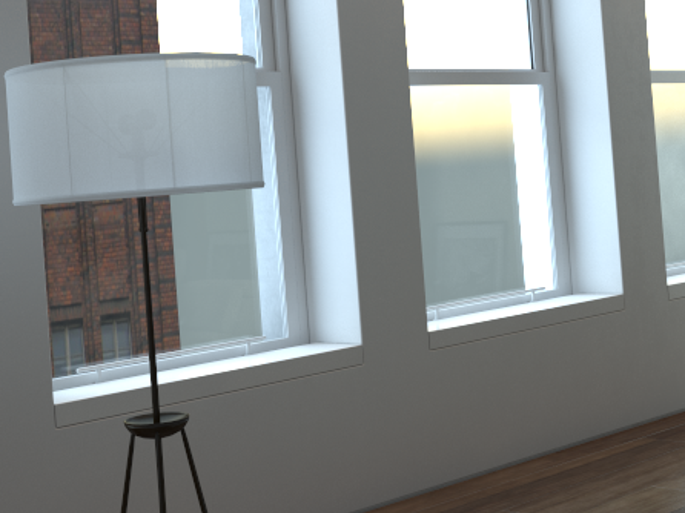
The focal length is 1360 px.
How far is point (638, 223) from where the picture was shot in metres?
7.02

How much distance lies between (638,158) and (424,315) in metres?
1.79

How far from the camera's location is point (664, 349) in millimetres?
7158

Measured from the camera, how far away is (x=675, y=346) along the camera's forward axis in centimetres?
723

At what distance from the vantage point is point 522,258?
6.90m

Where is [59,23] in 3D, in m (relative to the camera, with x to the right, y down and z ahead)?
(-1.07, -0.88, 5.14)

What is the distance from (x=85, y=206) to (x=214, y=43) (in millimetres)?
939

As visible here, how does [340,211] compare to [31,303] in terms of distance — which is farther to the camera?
[340,211]

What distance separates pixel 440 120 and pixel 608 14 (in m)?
1.14

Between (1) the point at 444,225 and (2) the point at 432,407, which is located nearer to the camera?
(2) the point at 432,407

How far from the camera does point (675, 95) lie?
7.86 metres

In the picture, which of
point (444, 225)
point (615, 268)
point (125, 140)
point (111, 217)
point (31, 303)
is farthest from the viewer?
point (615, 268)

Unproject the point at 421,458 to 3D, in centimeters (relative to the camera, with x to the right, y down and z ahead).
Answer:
(34, 86, 591)

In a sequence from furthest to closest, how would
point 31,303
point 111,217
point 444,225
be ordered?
point 444,225
point 111,217
point 31,303

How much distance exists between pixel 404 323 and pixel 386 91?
99 cm

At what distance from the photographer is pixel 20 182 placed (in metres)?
3.68

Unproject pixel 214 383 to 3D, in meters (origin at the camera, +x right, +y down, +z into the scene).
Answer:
(-0.48, 0.47, 5.16)

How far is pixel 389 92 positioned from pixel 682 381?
2571 millimetres

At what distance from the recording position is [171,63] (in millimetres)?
3539

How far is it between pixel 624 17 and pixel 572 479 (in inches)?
97.7

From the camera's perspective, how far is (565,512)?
17.7 ft

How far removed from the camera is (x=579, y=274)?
7115mm

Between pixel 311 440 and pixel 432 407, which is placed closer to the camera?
pixel 311 440
